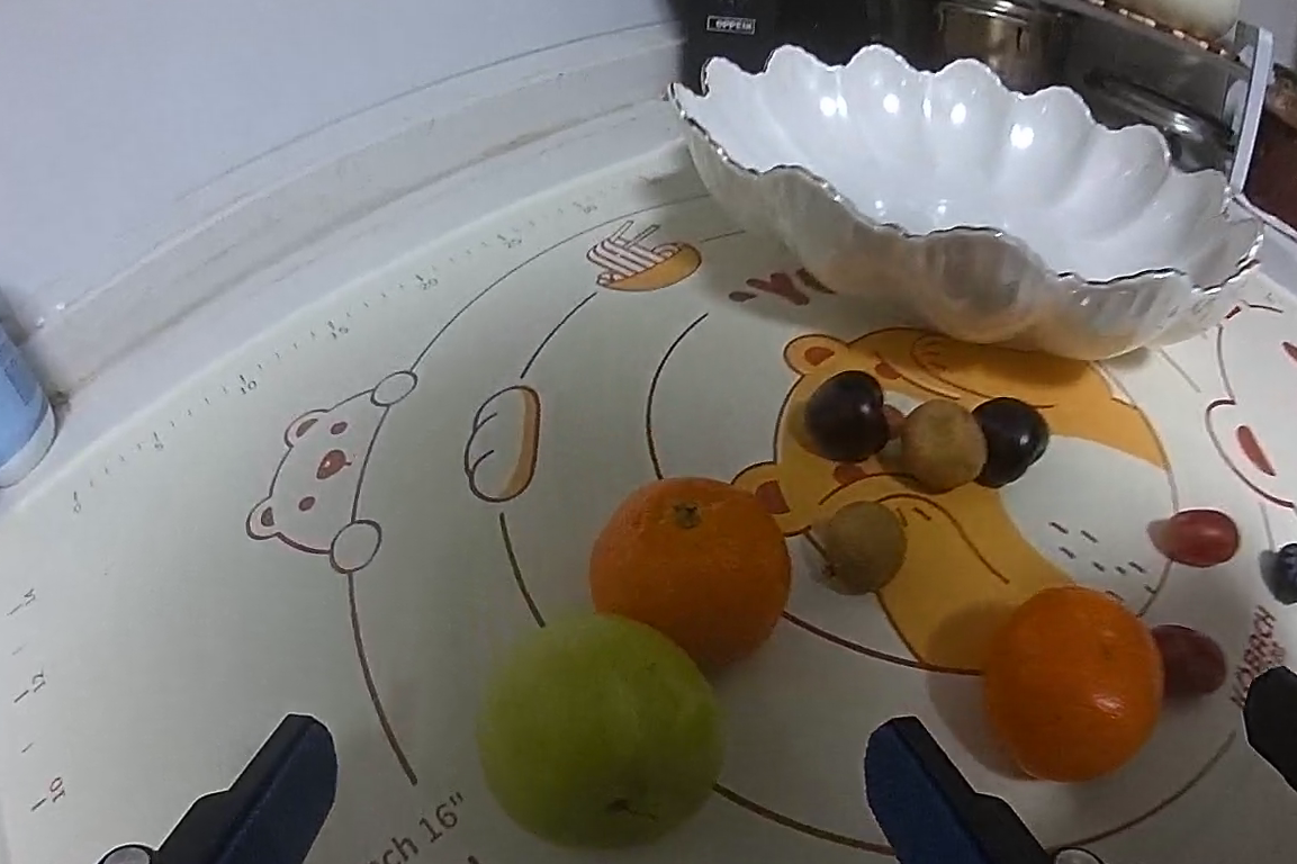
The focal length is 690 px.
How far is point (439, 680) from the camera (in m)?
0.18
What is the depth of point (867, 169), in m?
0.33
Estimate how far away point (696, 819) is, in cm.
14.5
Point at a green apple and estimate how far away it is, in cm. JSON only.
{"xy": [603, 748], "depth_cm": 11.6}
